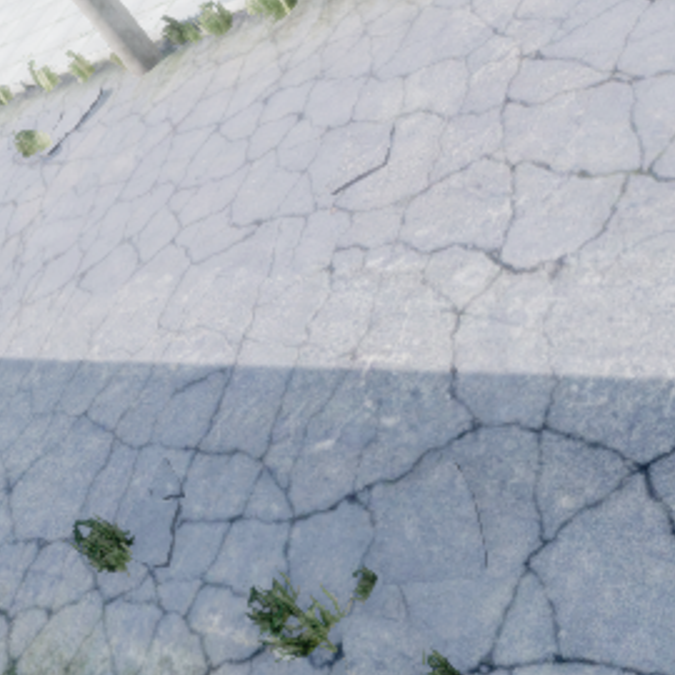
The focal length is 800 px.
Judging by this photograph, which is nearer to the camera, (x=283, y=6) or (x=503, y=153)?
(x=503, y=153)

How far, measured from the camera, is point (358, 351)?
18.4 feet

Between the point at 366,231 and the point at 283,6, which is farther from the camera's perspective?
the point at 283,6

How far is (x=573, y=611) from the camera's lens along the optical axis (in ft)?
12.3

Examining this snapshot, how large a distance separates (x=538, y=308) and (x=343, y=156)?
2849 mm

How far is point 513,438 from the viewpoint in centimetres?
452

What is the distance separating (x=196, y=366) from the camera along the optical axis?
649 cm

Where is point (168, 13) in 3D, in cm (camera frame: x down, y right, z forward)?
(-473, -251, 1217)

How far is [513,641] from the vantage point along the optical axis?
12.5 ft

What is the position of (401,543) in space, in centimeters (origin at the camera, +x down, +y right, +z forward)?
(117, 36, 442)

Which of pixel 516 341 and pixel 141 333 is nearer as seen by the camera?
pixel 516 341

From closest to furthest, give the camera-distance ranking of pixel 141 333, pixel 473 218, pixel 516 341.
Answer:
pixel 516 341 < pixel 473 218 < pixel 141 333

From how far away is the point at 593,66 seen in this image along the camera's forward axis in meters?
6.22

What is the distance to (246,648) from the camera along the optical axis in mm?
4546

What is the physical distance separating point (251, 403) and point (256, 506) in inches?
35.9

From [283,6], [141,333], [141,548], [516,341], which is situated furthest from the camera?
[283,6]

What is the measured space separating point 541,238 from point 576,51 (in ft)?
6.38

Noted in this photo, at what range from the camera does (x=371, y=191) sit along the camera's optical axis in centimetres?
672

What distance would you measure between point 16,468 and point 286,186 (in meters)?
3.52

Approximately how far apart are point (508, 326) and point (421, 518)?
4.55 feet

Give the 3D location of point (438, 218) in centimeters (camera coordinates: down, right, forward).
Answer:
(-86, 75, 606)

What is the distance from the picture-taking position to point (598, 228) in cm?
519

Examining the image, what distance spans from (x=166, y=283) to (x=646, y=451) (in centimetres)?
481
